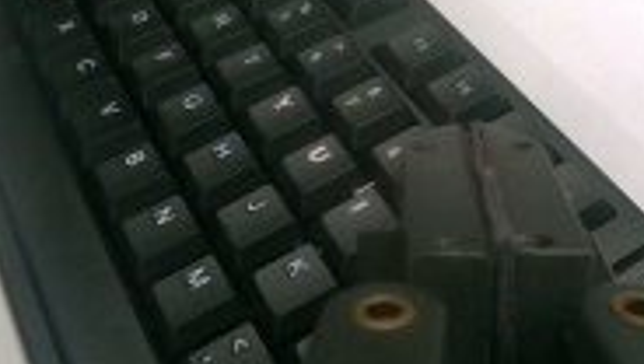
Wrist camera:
<question>Where along the depth axis is pixel (232,134), counting from the camera?
1) 4 cm
2) 9 cm
3) 40 cm
4) 19 cm</question>
<answer>4)</answer>
<question>Give me the range from the camera to pixel (351,197).
1) 17 cm
2) 4 cm
3) 9 cm
4) 2 cm</question>
<answer>1)</answer>
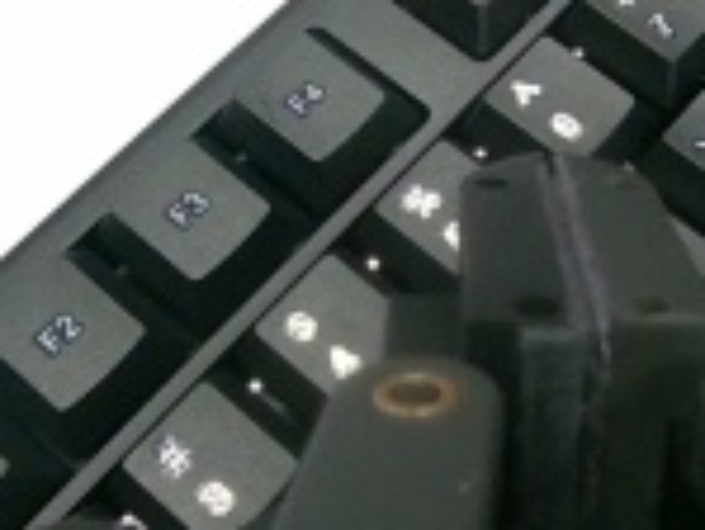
<question>Where along the depth axis is pixel (385,182), counting from the camera?
1) 3 cm
2) 12 cm
3) 7 cm
4) 4 cm</question>
<answer>2)</answer>
<question>Give me the range from the camera to pixel (267,305).
1) 23 cm
2) 11 cm</question>
<answer>2)</answer>
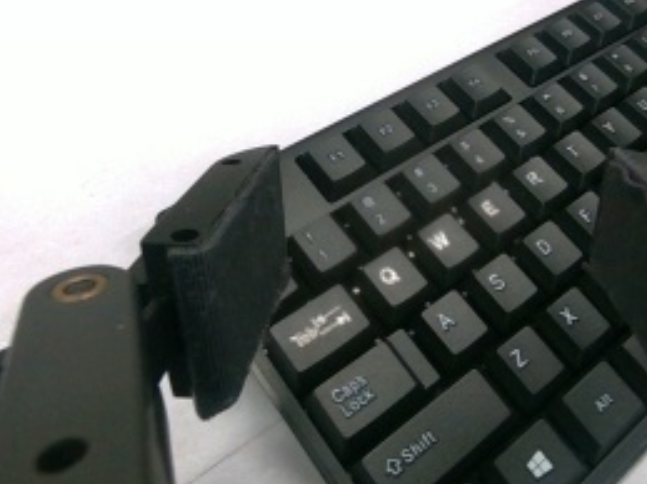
<question>Where along the depth axis is pixel (71,225), counting from the camera?
1) 18 cm
2) 25 cm</question>
<answer>1)</answer>
<question>Give me the range from the camera to pixel (638,88).
1) 37 cm
2) 75 cm
3) 18 cm</question>
<answer>3)</answer>
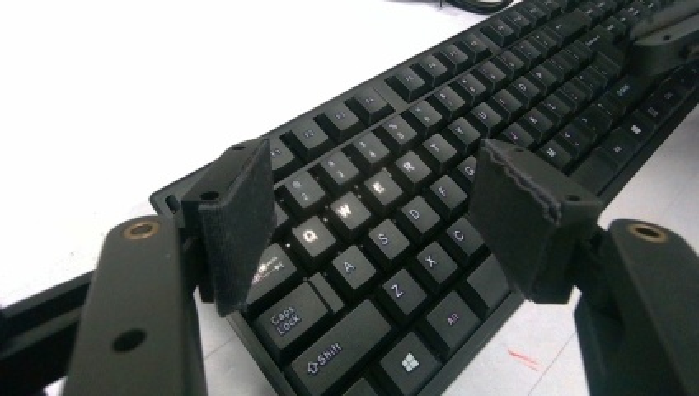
<question>Where along the depth axis is pixel (661,207), counting from the camera?
1) 35 cm
2) 60 cm
3) 20 cm</question>
<answer>3)</answer>
<question>Give me the range from the camera to pixel (83,60).
1) 8 cm
2) 5 cm
3) 19 cm
4) 12 cm</question>
<answer>3)</answer>
